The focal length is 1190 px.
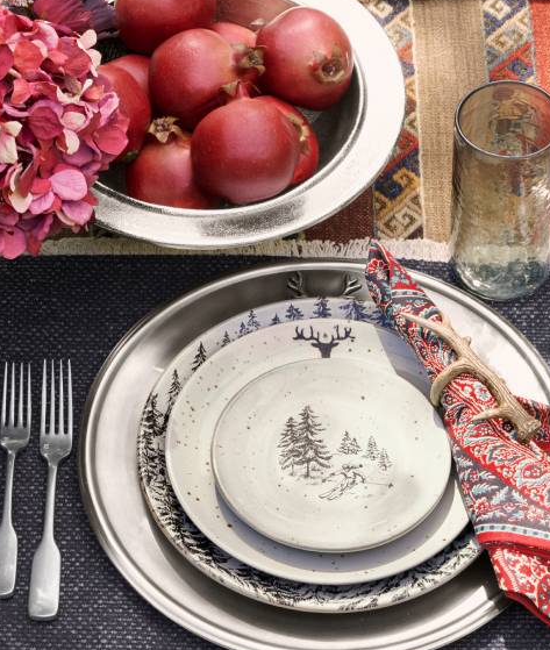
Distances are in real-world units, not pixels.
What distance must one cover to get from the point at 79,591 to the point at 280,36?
1.60 feet

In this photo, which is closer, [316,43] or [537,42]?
[316,43]

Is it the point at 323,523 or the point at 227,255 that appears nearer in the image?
the point at 323,523

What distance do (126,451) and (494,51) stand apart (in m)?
0.57

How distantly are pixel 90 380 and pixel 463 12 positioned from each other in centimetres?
56

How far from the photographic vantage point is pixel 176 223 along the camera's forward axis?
992 mm

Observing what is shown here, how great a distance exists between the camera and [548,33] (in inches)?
47.7

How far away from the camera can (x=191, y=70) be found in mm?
1007

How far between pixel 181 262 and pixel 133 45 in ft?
0.66

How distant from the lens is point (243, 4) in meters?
1.13

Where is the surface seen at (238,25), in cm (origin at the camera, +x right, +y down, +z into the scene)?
(-3, -29, 114)

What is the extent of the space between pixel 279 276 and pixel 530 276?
218 mm

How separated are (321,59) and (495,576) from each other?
453mm

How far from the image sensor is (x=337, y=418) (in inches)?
37.0

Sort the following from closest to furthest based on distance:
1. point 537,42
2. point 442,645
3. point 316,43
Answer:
point 442,645 < point 316,43 < point 537,42

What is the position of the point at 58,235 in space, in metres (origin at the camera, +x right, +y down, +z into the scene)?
(-0.20, -0.08, 1.10)

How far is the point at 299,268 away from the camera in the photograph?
1024 millimetres

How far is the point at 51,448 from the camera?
96 centimetres

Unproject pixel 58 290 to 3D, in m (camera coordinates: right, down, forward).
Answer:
(-0.19, -0.03, 1.06)

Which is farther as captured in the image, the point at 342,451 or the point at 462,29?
the point at 462,29

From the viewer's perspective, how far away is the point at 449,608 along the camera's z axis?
0.87 metres

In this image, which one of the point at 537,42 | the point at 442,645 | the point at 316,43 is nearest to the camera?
the point at 442,645

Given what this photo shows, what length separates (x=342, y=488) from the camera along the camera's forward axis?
2.96 ft
